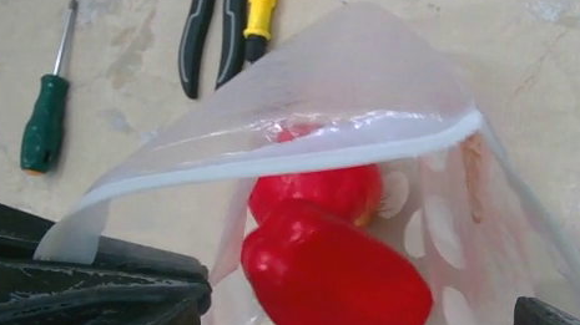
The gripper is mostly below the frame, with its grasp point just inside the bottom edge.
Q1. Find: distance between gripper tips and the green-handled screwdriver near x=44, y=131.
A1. Roughly 41.3 centimetres.

